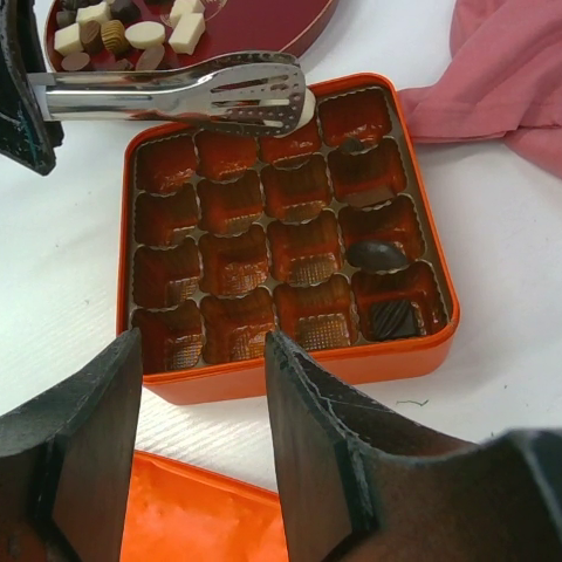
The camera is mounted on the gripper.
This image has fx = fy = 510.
[request] Relative to the gripper, is the orange gridded tin @ (228, 231) on the right or the left in this photo?
[reply] Right.
[request] left or right: which way must the round dark-red plate @ (235, 34) be moved to line up with the gripper?
[reply] Left.
[request] Would advancing the gripper 0.2 meters along its pointing direction leave the fingertips short of the point level with the round dark-red plate @ (235, 34)?
[reply] Yes.
[request] Relative to the photo, should the orange gridded tin @ (228, 231) be pushed down or up so it arrives at the round dark-red plate @ (235, 34)?
[reply] Up.
[request] With a forward move of 0.4 meters, do the fingertips end up beyond where they'd be level with the orange gridded tin @ (228, 231)?
[reply] Yes.
